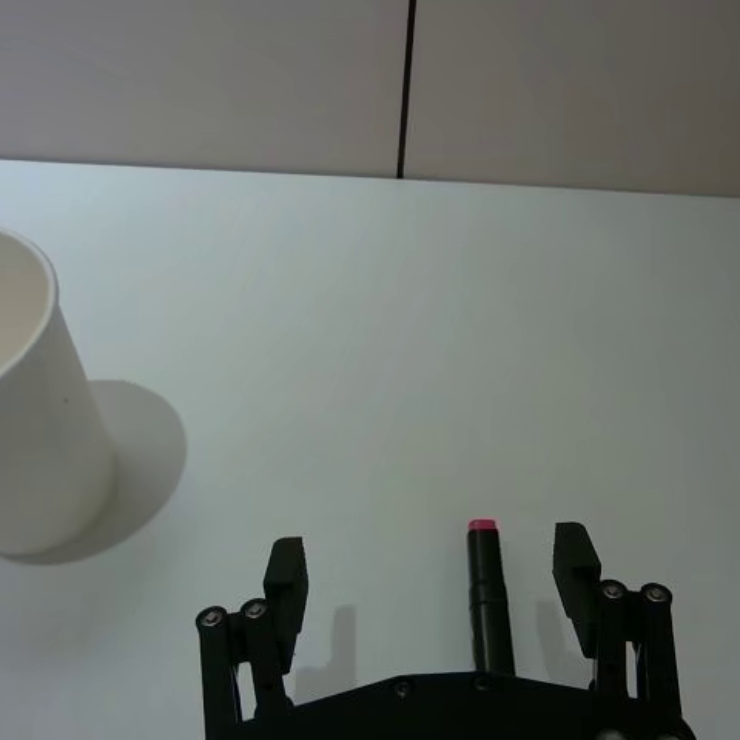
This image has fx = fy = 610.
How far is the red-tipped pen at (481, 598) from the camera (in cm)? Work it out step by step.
True span: about 1.5 cm
Opposite edges: (468, 599), (505, 597)
Span in pixels = sqrt((505 - 468)^2 + (599 - 597)^2) = 37 px
Distance from the camera = focal length * true span / span in pixels = 610 * 1.5 / 37 = 24.7 cm
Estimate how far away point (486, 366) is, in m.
0.340
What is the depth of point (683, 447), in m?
0.324
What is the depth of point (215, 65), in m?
0.360
